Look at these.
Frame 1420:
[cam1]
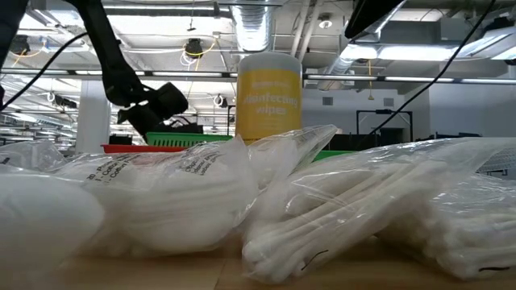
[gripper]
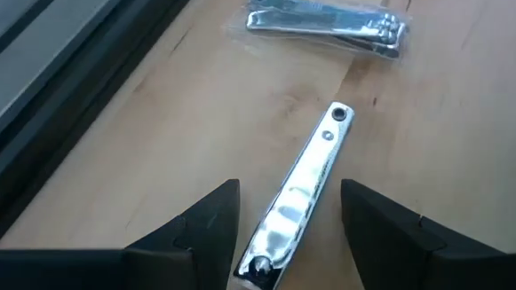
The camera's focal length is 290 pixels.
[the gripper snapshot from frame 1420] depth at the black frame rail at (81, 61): 0.12 m
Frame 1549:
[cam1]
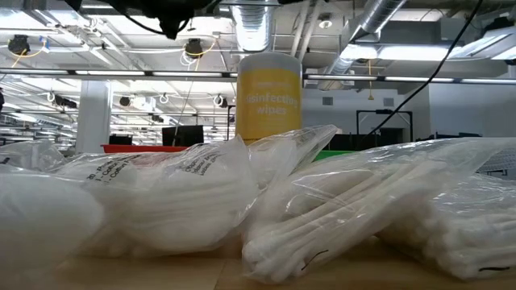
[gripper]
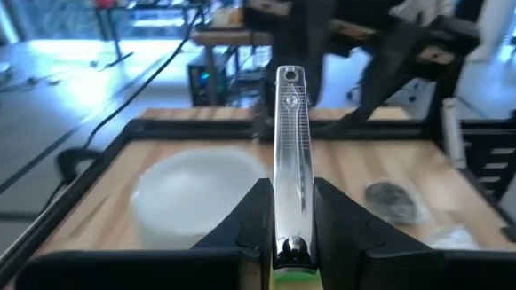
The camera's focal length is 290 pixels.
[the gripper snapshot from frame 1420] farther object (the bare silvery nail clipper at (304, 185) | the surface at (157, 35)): the surface at (157, 35)
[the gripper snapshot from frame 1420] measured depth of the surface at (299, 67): 0.13 m
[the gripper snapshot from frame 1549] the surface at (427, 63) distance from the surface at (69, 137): 2.87 m
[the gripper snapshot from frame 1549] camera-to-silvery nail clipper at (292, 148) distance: 0.11 m
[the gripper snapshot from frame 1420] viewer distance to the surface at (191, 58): 0.14 m
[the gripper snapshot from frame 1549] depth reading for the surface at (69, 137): 2.50 m
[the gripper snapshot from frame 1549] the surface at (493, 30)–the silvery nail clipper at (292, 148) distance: 4.75 m
